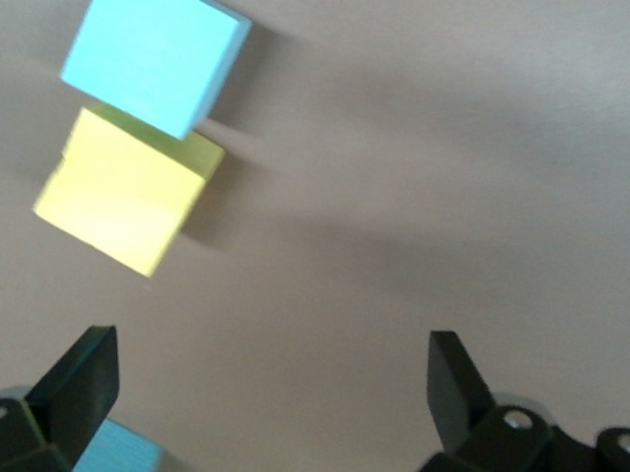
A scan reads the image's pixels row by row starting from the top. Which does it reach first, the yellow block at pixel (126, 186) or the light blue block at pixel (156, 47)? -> the light blue block
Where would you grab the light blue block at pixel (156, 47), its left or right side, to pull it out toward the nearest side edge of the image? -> left
